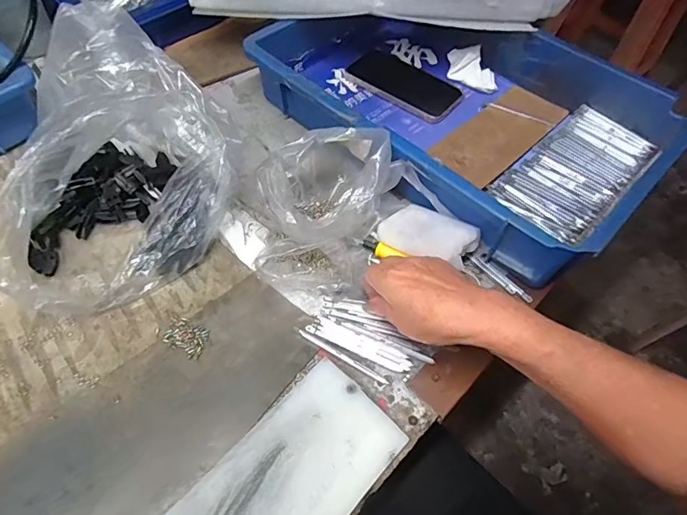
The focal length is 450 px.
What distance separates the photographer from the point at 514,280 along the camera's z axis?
17.33 inches

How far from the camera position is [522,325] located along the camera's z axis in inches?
12.95

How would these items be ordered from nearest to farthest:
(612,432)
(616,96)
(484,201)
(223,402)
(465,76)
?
(612,432)
(223,402)
(484,201)
(616,96)
(465,76)

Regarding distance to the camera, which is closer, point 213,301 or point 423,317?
point 423,317

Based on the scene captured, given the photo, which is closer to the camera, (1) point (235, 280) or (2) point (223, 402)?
(2) point (223, 402)

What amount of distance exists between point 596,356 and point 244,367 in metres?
0.266

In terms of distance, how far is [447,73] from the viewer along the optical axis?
59.9 centimetres

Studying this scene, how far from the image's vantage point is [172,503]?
318mm

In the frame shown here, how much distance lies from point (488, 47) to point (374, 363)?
17.61 inches

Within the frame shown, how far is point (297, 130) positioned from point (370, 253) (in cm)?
19.9

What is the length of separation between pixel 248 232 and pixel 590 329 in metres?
0.979

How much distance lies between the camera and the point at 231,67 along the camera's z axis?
0.592 metres

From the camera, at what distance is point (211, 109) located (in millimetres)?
429

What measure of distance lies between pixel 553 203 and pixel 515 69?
20.7cm

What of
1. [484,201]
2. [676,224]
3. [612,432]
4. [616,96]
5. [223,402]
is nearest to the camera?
[612,432]

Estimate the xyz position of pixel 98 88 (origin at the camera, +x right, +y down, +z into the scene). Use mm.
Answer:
(-220, -152, 398)

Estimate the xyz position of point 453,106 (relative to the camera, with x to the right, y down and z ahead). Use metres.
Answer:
(0.138, -0.190, 0.578)

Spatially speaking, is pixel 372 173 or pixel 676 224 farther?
pixel 676 224

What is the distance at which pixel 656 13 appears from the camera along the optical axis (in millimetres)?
1334

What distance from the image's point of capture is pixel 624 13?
1418 mm

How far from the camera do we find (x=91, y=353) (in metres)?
0.378

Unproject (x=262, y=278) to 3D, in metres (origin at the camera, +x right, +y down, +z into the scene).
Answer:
(-0.074, 0.019, 0.407)

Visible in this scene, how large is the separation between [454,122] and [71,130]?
1.348 ft
